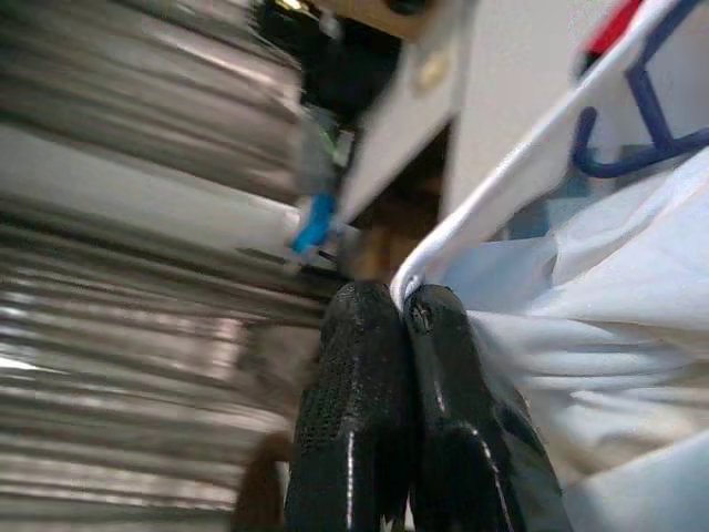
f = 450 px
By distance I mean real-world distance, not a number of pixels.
Prompt: how far away is pixel (469, 63) from pixel (509, 398)
Response: Roughly 88.6 cm.

Prompt: Tell me the distance between the camera and pixel (466, 213).
Response: That's 9.6 cm.

Prompt: How far off is pixel (431, 264) from pixel (421, 295)?
Response: Somewhere around 1.3 cm.

Prompt: Which is the closer of the two, pixel (329, 311) or pixel (469, 63)?
Response: Pixel (329, 311) is the nearer one.

Prompt: how far away is pixel (421, 295) from the camera in this shot
Response: Somewhere near 8.5 cm.

Prompt: Along the viewing direction, how far away is pixel (509, 398)?
Response: 6.4 cm, roughly.

Prompt: I need to know if pixel (431, 264) is closer than 19 cm to the camera. (Y/N)
Response: Y

Prompt: Looking at this photo, what's the depth of pixel (454, 338)?
Response: Depth: 7.2 cm.

